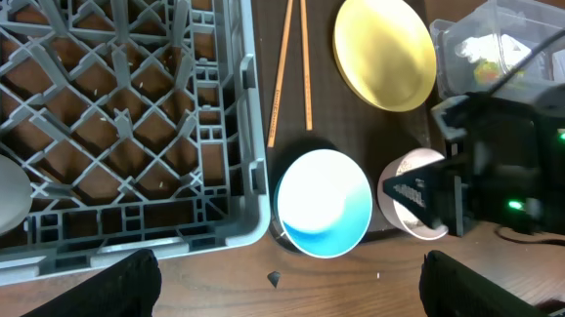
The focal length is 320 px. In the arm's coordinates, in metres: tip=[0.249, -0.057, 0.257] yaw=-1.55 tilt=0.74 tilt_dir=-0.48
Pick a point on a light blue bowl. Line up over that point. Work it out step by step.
Light blue bowl: at (324, 195)
Where the gripper would land: (183, 228)
Offset right in the image ≈ 0.168 m
Offset up in the image ≈ 0.039 m
Image right, in the arm's axes = (cos(yaw), sin(yaw)) = (cos(-1.55), sin(-1.55)) = (0.021, -1.000)
Image up, in the arm's axes = (-sin(yaw), cos(yaw)) = (1.000, 0.021)
Move = offset right × image right + offset up × image up = 0.168 × (0.021, -1.000) + 0.039 × (1.000, 0.021) = (0.043, -0.167) m
Target = tip + move = (0.249, -0.057) + (0.043, -0.167) = (0.292, -0.224) m
Distance to move = √(0.043² + (-0.167)²) = 0.172 m
Lined up to begin with (within 0.02 m)? 0.172 ≥ 0.02, so no
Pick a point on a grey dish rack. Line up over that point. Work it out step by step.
Grey dish rack: at (206, 216)
Where the gripper would land: (183, 228)
Offset right in the image ≈ 0.023 m
Offset up in the image ≈ 0.013 m
Image right, in the arm's axes = (cos(yaw), sin(yaw)) = (cos(-1.55), sin(-1.55)) = (0.021, -1.000)
Image up, in the arm's axes = (-sin(yaw), cos(yaw)) = (1.000, 0.021)
Move = offset right × image right + offset up × image up = 0.023 × (0.021, -1.000) + 0.013 × (1.000, 0.021) = (0.013, -0.023) m
Target = tip + move = (0.249, -0.057) + (0.013, -0.023) = (0.262, -0.080) m
Distance to move = √(0.013² + (-0.023)²) = 0.026 m
Lined up to begin with (within 0.02 m)? 0.026 ≥ 0.02, so no
